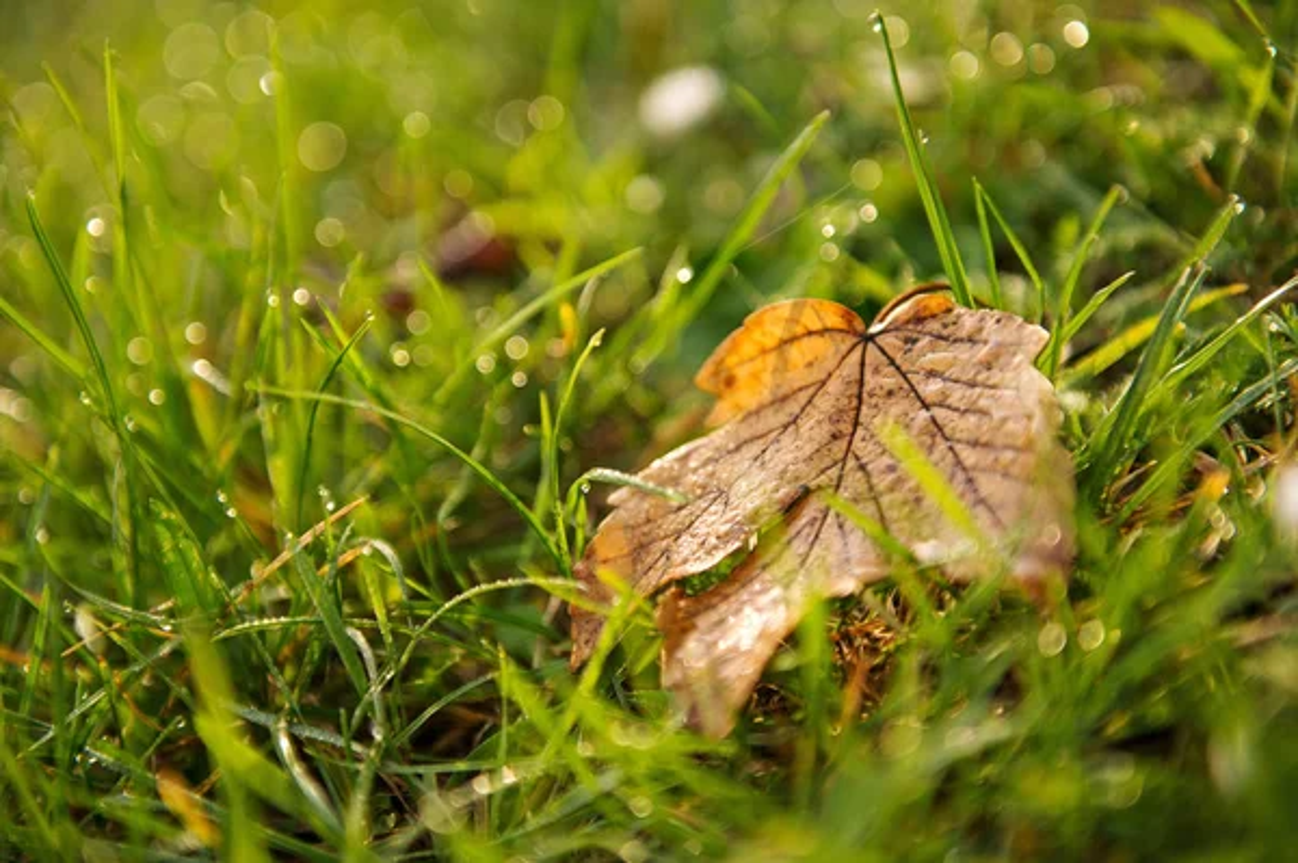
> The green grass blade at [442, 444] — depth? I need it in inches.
8.8 inches
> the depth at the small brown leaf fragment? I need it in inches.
8.6 inches
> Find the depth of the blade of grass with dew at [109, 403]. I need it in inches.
9.2 inches
